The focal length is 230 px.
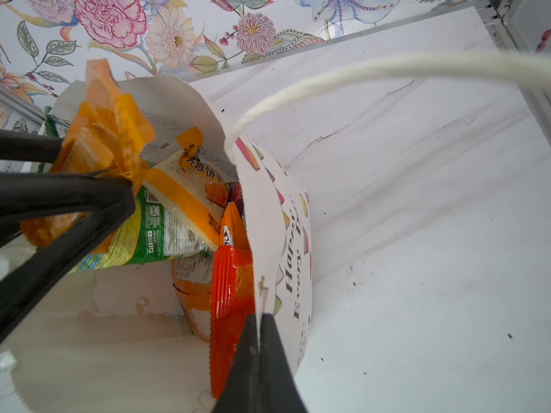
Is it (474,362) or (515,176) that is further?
(515,176)

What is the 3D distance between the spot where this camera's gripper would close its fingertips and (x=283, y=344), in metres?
0.057

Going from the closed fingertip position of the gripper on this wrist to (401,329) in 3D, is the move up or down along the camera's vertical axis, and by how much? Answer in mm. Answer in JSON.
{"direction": "down", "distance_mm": 92}

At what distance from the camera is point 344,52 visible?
1.524 ft

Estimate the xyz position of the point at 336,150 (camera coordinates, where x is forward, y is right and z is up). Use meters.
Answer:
(0.396, 0.101, 0.090)

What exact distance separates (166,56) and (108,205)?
60.6 centimetres

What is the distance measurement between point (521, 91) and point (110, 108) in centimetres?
52.2

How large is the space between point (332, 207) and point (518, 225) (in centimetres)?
21.8

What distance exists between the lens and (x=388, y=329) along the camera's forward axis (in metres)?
0.301

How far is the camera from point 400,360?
290 mm

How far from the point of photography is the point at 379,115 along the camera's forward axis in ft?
1.311

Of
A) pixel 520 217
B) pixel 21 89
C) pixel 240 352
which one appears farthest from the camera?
pixel 21 89

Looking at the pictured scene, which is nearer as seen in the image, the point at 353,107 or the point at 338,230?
the point at 338,230

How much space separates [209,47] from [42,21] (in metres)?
0.363

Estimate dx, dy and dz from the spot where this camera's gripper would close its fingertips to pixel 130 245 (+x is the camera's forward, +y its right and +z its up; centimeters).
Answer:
(6.1, -9.5, 2.0)

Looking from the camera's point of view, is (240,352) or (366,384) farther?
(366,384)

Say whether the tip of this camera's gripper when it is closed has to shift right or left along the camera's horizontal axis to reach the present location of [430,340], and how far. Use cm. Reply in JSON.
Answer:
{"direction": "right", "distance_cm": 18.7}

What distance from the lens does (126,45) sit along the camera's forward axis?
50.5 cm

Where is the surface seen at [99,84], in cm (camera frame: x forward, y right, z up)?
(8.7, -7.3, 4.7)

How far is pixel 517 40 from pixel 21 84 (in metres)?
1.153

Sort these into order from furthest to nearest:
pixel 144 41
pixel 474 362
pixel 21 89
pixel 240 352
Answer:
1. pixel 21 89
2. pixel 144 41
3. pixel 474 362
4. pixel 240 352

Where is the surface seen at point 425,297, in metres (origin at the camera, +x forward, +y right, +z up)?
(0.305, 0.182, -0.103)

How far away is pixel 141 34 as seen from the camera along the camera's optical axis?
486mm

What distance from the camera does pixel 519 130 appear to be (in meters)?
0.345

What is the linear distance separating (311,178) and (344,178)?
0.052 meters

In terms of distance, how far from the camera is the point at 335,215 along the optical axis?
1.183ft

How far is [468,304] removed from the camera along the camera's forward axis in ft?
0.964
